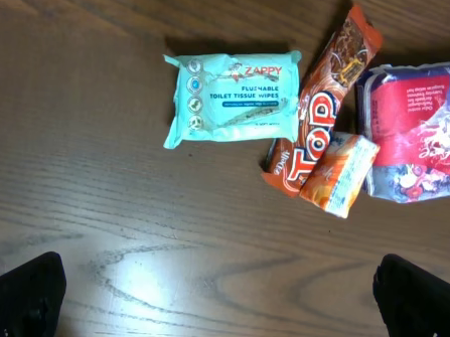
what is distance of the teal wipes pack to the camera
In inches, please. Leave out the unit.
10.8

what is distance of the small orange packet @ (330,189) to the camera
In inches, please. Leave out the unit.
11.4

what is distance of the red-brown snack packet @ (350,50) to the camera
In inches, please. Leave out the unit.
11.5

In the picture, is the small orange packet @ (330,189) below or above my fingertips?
Above

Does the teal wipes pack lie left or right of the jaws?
right

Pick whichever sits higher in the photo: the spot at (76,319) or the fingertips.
The fingertips

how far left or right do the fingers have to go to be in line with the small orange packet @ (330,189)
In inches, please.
right: 3.9

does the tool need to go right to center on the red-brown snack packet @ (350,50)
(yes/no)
Yes

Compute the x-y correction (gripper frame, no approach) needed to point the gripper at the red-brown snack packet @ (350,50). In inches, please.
right: 4.7; up: 1.2

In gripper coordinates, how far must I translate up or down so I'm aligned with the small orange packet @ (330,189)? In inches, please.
down: 3.2

